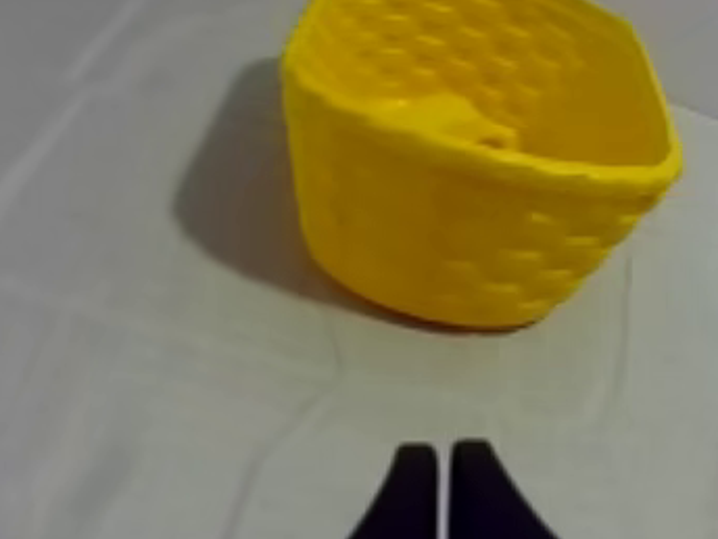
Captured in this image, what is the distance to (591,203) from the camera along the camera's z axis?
338mm

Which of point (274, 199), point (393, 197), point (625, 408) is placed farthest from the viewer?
point (274, 199)

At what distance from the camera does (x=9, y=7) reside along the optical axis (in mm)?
591

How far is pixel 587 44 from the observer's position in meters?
0.49

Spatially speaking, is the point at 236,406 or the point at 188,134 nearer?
the point at 236,406

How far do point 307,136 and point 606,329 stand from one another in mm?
205

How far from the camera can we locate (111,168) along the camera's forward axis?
45.9 centimetres

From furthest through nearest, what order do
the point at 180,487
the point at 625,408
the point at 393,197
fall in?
the point at 625,408, the point at 393,197, the point at 180,487

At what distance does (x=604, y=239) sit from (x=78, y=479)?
0.26m

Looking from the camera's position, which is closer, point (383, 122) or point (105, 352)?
point (383, 122)

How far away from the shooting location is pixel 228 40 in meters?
0.60

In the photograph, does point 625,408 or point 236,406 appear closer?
point 236,406

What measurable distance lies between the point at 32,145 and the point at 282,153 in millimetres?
157

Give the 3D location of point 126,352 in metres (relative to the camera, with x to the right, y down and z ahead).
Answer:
(-0.107, 0.036, 0.357)

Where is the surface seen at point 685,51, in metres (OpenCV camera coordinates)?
(0.284, -0.197, 0.653)

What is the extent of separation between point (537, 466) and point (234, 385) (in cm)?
14.2

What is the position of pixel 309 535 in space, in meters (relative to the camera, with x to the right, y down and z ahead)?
(-0.020, 0.104, 0.304)

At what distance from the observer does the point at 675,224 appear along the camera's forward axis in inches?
21.26

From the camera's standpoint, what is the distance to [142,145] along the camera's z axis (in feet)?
1.58

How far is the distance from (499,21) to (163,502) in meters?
0.36

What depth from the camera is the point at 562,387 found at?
1.301 feet

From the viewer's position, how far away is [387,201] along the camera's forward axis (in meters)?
0.35

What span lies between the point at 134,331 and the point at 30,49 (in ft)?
0.97
